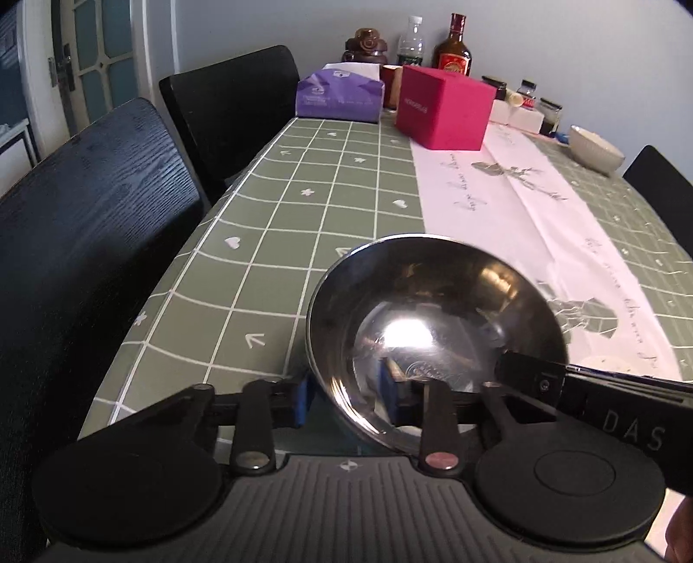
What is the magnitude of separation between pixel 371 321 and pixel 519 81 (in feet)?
2.721

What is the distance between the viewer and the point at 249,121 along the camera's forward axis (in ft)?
1.435

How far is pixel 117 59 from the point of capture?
2.437 ft

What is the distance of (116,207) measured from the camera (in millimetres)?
220

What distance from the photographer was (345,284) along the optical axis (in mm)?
159

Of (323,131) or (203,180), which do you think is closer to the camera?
(203,180)

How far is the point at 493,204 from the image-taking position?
35.0 centimetres

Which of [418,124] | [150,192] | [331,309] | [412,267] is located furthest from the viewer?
[418,124]

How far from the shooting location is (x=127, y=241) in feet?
0.758

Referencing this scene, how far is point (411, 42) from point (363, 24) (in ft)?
0.422

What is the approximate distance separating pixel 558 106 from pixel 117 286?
94.2 cm

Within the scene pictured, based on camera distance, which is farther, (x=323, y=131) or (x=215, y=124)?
(x=323, y=131)

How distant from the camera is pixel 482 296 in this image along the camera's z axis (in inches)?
6.84

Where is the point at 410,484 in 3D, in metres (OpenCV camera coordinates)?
(0.012, 0.037, 0.052)

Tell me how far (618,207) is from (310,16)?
80.3 centimetres

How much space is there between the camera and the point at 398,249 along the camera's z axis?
17.3 cm

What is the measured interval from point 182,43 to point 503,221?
0.954 meters

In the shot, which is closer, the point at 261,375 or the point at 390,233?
the point at 261,375

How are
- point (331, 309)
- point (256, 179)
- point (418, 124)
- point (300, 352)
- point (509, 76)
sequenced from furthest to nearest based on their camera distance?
point (509, 76)
point (418, 124)
point (256, 179)
point (300, 352)
point (331, 309)

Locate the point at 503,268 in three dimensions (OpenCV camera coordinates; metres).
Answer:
(0.087, -0.012, 0.165)

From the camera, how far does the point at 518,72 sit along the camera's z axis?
23.71 inches

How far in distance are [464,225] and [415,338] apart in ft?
0.604

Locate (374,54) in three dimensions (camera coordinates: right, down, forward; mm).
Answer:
(58, -505, 562)
